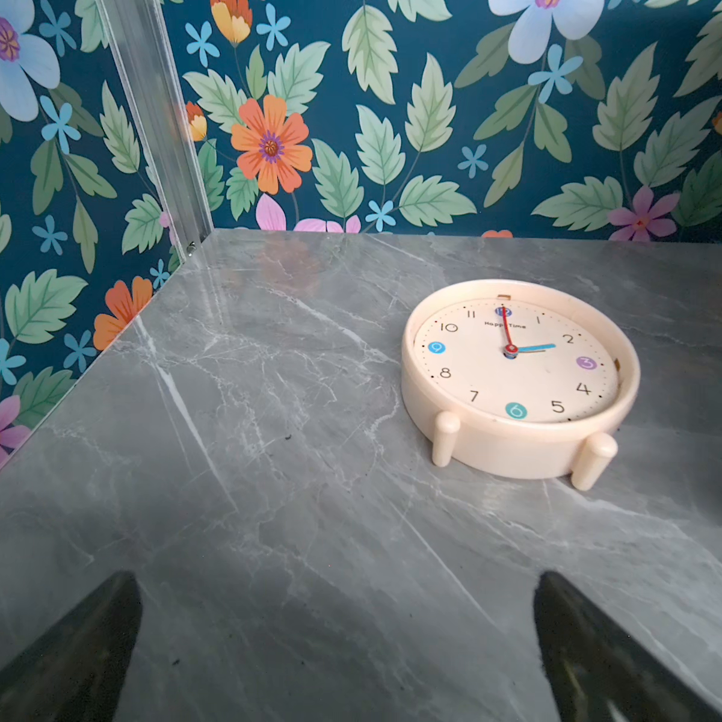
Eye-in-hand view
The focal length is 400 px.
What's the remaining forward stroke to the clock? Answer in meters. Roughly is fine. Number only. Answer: 0.14
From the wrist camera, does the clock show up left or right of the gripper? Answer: right
